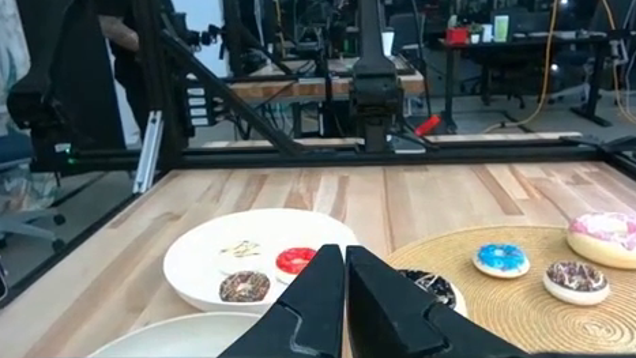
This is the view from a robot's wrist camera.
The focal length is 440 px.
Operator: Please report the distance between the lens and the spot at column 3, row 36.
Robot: 2688 millimetres
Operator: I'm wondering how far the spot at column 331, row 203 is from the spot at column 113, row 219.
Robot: 301 millimetres
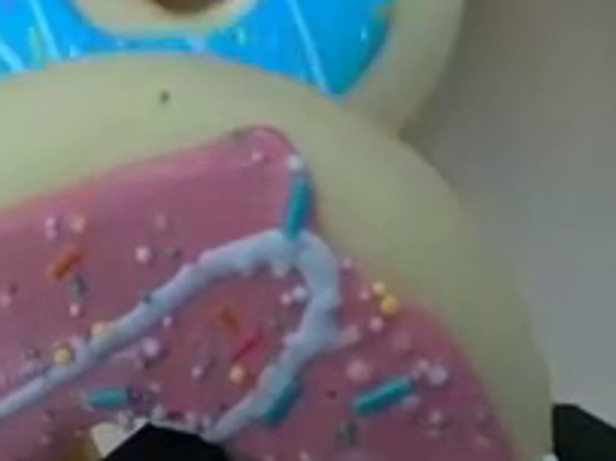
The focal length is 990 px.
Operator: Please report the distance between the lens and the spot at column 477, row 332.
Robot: 85 millimetres
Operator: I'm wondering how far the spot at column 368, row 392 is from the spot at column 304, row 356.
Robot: 6 millimetres
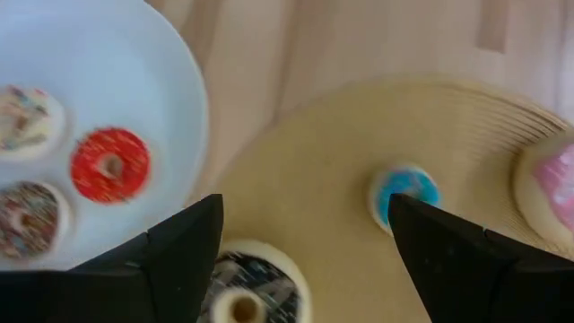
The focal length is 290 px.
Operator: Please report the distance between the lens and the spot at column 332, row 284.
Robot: 202 millimetres
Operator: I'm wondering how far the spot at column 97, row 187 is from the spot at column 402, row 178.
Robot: 197 millimetres
